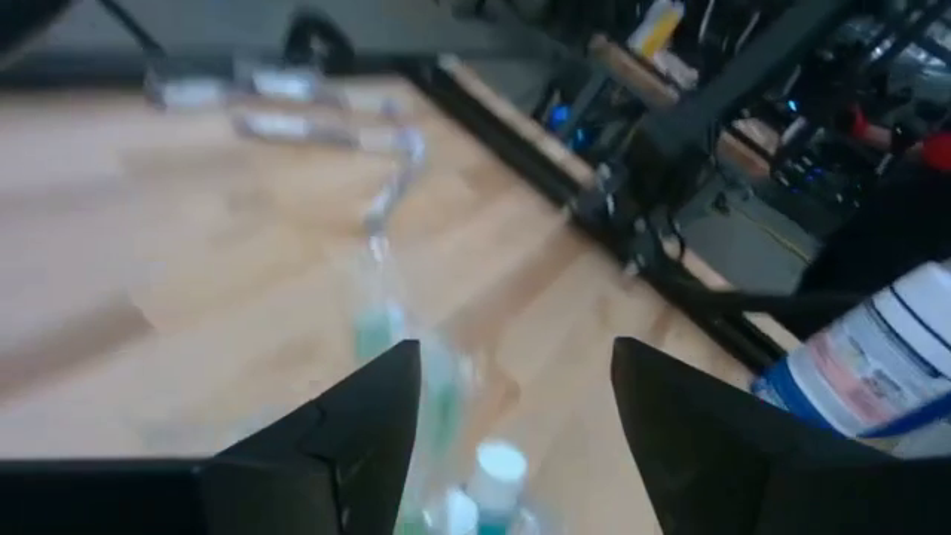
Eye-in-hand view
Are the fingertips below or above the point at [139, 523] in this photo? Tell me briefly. In the photo, the fingertips are above the point at [139, 523].
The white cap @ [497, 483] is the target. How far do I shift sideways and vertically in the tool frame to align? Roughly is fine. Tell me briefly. You'd move 2 mm to the left and 103 mm down.
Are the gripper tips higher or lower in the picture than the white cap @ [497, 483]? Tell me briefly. In the picture, the gripper tips appear higher than the white cap @ [497, 483].
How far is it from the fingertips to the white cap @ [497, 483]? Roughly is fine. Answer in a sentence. The separation between the fingertips and the white cap @ [497, 483] measures 124 mm.
